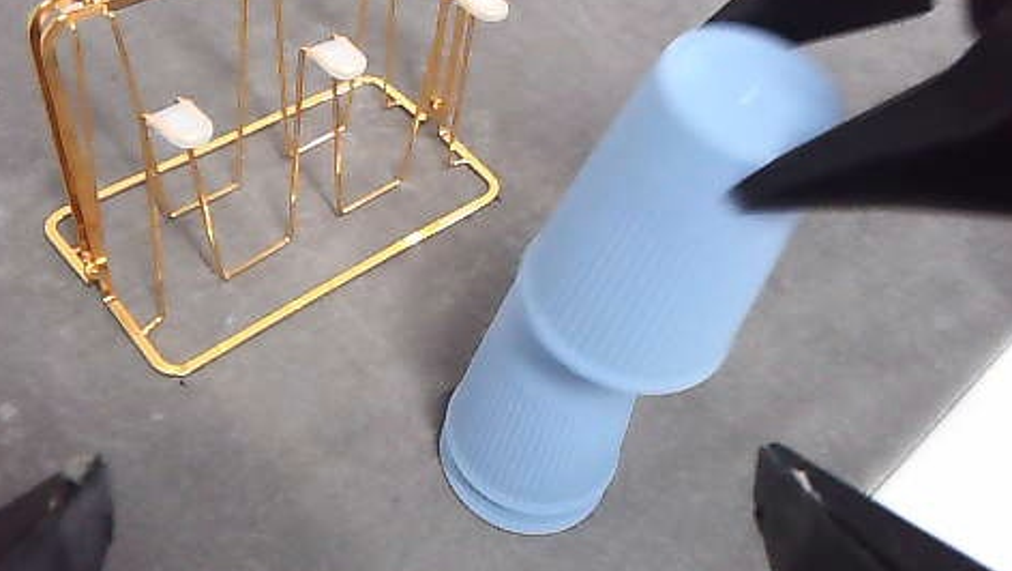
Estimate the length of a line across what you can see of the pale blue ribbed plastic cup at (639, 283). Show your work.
Physical size ≈ 7.3 cm
Edge pixels: (548, 222), (729, 344)
Size in pixels = √((729 - 548)² + (344 - 222)²) = 218 px
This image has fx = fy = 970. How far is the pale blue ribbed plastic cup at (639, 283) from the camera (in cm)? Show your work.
Distance from the camera = focal length × physical size / size in pixels = 970 × 7.3 / 218 = 32.5 cm
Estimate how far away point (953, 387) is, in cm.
54.0
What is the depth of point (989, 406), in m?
0.534
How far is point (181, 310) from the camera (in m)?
0.510
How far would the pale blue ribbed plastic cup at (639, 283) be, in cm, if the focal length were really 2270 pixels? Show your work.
Distance from the camera = focal length × physical size / size in pixels = 2270 × 7.3 / 218 = 76.0 cm
